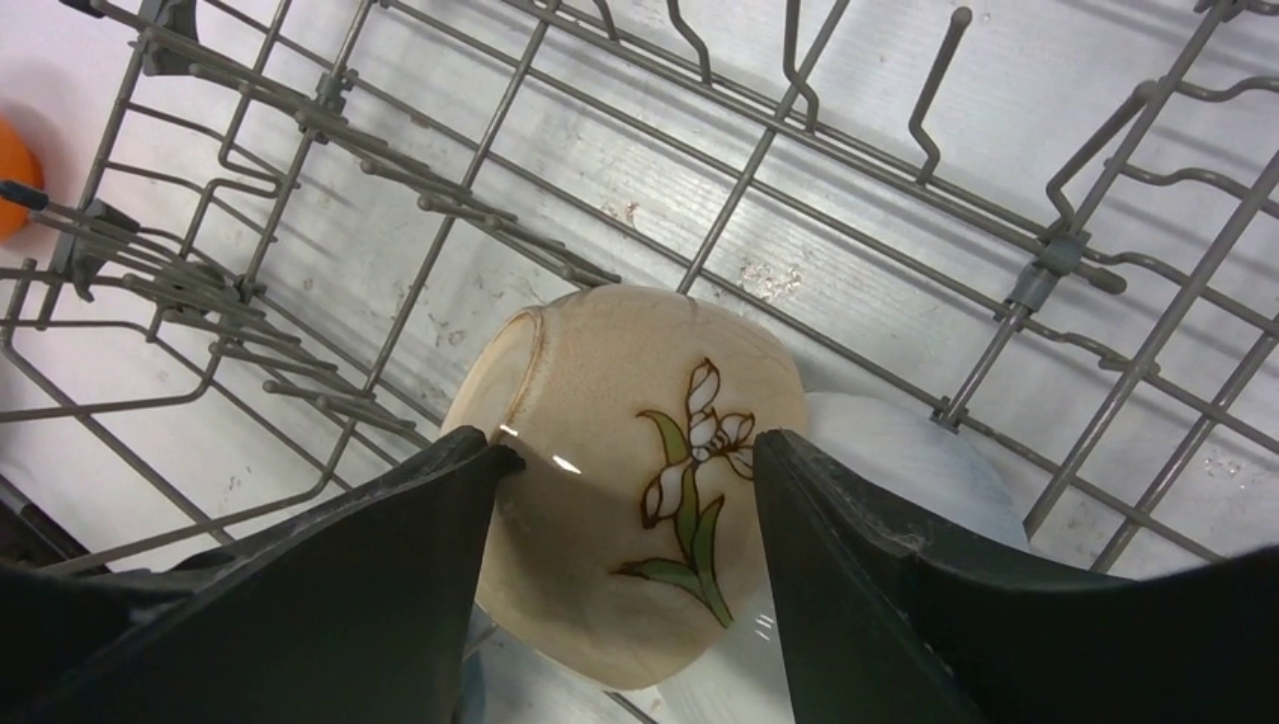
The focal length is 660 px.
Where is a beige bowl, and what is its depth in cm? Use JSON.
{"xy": [634, 483], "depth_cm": 14.4}
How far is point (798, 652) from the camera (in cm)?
11.2
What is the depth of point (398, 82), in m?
0.338
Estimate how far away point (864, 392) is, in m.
0.273
